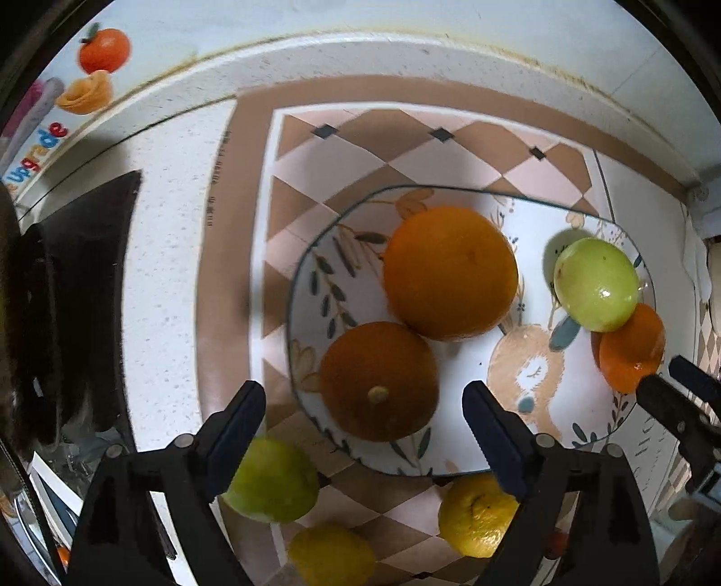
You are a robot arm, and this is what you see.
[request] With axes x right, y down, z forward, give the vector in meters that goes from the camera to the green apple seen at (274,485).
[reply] -0.044, 0.089, 0.111
